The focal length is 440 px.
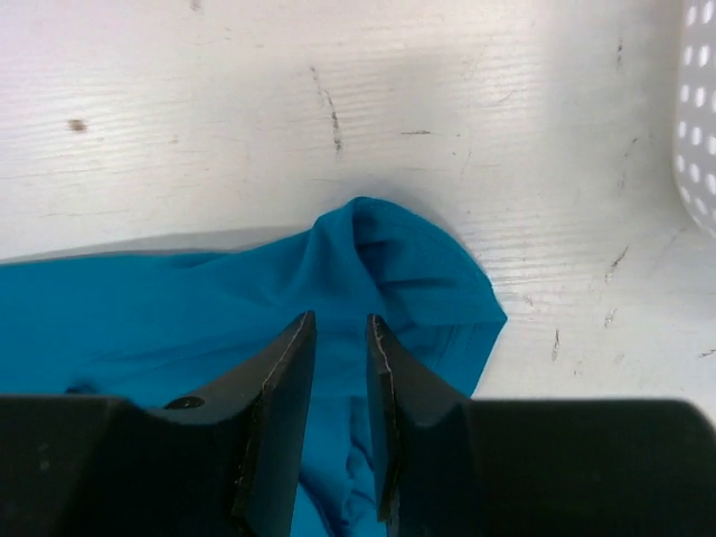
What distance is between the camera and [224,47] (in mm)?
166

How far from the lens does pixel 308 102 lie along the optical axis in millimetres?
169

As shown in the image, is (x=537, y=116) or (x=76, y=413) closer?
(x=76, y=413)

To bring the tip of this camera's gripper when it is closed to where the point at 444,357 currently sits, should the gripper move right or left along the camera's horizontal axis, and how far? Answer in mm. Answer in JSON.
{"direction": "right", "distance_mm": 44}

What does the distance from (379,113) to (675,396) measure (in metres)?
0.181

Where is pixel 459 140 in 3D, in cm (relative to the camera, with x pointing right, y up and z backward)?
(3.9, 5.2, -16.8)

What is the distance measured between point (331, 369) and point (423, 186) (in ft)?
0.290

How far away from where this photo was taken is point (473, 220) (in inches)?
7.03

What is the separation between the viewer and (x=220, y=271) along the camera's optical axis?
190mm

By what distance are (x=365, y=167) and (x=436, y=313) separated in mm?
67

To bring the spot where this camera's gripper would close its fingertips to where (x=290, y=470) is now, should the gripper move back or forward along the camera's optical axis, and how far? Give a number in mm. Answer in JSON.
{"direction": "back", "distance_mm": 43}

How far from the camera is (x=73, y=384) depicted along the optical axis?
8.78 inches

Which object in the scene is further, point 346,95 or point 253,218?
point 253,218

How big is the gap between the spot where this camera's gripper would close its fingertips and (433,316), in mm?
52

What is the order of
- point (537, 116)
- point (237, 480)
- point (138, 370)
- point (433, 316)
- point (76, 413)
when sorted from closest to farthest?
1. point (76, 413)
2. point (237, 480)
3. point (537, 116)
4. point (433, 316)
5. point (138, 370)

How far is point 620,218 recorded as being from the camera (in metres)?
0.171

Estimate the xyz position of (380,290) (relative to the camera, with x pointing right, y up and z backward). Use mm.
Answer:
(9, -6, -184)

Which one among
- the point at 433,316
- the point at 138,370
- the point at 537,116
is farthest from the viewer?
the point at 138,370

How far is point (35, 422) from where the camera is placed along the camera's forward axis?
32mm

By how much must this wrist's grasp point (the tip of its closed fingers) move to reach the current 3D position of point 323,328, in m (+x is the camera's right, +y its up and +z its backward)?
(-0.009, -0.006, -0.039)

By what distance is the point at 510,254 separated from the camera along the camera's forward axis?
18.1 centimetres

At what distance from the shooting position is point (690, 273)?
176 millimetres

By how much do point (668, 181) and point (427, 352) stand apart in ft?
0.378

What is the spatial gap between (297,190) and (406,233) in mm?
49

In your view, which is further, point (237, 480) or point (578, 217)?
point (578, 217)

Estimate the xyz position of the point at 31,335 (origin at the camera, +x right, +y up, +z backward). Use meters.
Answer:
(-0.162, -0.030, -0.215)

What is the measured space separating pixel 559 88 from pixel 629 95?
2.5 centimetres
